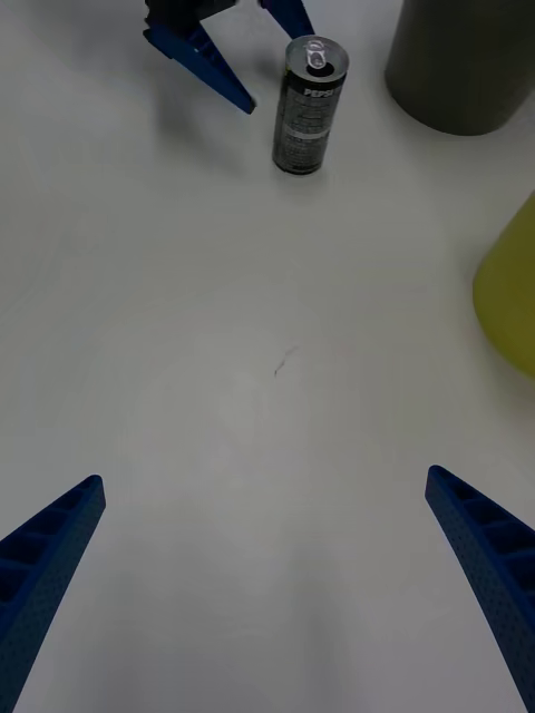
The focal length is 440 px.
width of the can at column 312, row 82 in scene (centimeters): 5
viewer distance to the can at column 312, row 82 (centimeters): 33
